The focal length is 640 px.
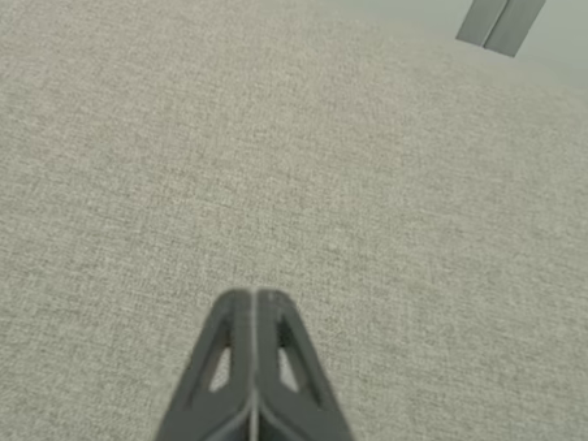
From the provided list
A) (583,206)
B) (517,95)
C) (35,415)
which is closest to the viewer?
(35,415)

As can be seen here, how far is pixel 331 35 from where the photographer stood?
0.39m

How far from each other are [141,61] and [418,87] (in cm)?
15.2

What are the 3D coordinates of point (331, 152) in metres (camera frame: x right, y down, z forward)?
(0.016, -0.030, 0.281)

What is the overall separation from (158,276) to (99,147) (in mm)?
67

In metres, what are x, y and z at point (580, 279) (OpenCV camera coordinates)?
(0.115, 0.024, 0.265)

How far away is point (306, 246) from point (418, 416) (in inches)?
2.83

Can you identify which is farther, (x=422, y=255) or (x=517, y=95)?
(x=517, y=95)

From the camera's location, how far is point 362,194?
26.5 cm

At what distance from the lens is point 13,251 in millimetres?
192

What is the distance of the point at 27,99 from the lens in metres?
0.25

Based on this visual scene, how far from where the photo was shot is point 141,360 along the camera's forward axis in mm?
178

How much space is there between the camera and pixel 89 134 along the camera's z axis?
0.24 meters

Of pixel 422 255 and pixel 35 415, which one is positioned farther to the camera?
pixel 422 255

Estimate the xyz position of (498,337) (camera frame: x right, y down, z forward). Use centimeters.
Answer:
(7.2, 4.1, 22.6)

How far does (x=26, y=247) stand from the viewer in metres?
0.20

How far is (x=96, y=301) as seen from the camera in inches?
7.40

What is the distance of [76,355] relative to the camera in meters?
0.17

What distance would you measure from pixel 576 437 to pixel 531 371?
0.99 inches

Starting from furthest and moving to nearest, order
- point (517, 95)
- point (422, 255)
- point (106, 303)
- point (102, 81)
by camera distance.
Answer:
point (517, 95) → point (102, 81) → point (422, 255) → point (106, 303)

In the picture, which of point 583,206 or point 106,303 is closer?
point 106,303

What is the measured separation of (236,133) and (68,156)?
0.238ft

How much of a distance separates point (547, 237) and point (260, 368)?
228mm
